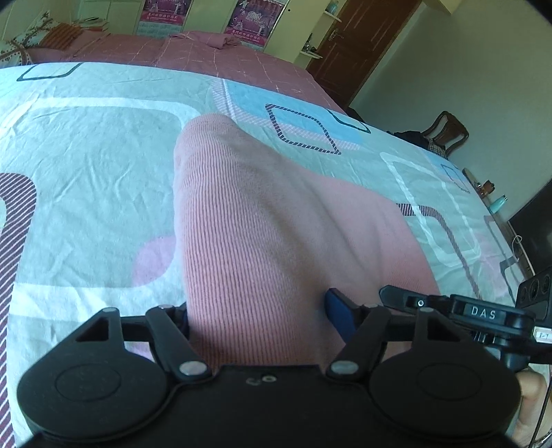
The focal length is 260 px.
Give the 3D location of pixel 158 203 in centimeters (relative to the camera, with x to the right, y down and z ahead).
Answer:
(-8.5, -2.3, 18.3)

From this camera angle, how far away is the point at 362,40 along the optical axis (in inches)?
90.96

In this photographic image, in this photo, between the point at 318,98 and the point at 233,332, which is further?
the point at 318,98

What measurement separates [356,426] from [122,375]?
5.6 cm

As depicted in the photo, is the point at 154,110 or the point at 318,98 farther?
the point at 318,98

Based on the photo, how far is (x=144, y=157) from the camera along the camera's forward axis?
0.668 ft

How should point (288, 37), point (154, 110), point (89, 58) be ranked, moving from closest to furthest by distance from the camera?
point (154, 110) → point (89, 58) → point (288, 37)

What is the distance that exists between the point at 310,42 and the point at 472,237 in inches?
107.48

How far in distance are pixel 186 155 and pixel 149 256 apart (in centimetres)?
7.3

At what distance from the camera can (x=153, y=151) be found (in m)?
0.21

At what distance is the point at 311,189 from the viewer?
211mm

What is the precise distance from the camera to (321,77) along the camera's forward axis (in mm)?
2687

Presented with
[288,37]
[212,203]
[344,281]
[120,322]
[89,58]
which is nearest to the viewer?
[120,322]

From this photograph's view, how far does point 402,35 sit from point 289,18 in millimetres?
1743

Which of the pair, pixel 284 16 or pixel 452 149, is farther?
pixel 452 149

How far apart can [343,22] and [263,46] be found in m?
1.15

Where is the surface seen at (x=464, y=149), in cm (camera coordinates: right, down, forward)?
(180.7, -78.6, 178.9)

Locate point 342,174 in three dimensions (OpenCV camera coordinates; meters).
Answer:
(0.096, -0.078, 0.327)

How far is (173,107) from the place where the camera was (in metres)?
0.27

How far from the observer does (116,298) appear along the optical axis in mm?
132

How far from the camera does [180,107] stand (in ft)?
0.88

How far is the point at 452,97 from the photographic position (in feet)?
6.00

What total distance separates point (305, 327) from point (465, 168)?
2322mm
